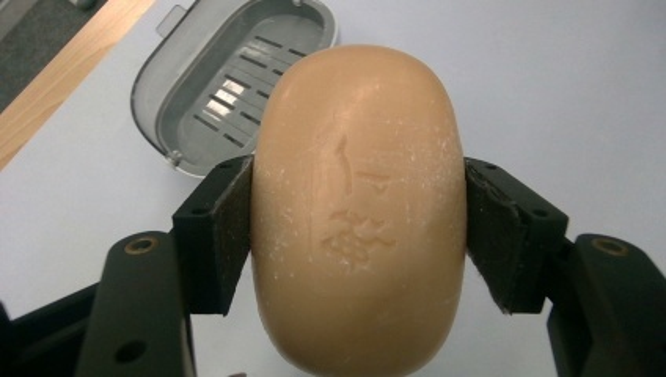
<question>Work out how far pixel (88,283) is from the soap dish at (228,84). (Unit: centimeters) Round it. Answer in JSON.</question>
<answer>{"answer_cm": 16}</answer>
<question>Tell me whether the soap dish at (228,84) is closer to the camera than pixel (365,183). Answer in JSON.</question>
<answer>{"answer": false}</answer>
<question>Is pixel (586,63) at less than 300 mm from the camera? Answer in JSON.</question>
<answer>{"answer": true}</answer>
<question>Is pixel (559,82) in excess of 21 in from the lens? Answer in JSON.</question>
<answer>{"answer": false}</answer>
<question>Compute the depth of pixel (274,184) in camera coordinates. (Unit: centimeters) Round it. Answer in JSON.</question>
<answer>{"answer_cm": 9}</answer>
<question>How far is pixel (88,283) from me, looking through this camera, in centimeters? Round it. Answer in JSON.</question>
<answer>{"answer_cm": 23}</answer>
